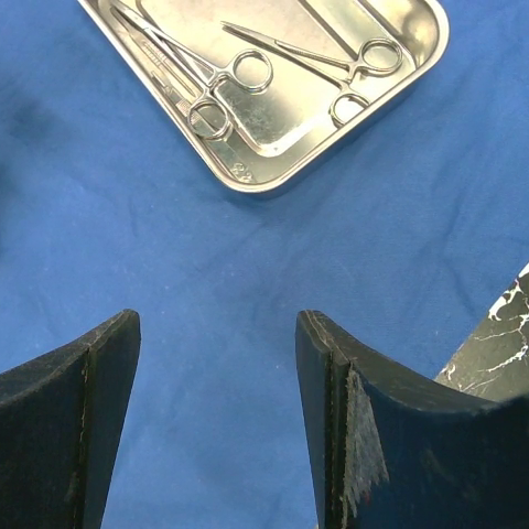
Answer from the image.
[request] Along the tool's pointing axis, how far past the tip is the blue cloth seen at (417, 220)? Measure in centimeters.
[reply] 11.0 centimeters
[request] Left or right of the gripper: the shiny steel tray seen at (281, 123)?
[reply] Right
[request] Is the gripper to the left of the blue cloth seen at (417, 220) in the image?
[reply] Yes
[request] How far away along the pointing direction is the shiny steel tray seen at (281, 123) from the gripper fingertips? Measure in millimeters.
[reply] 182 millimeters
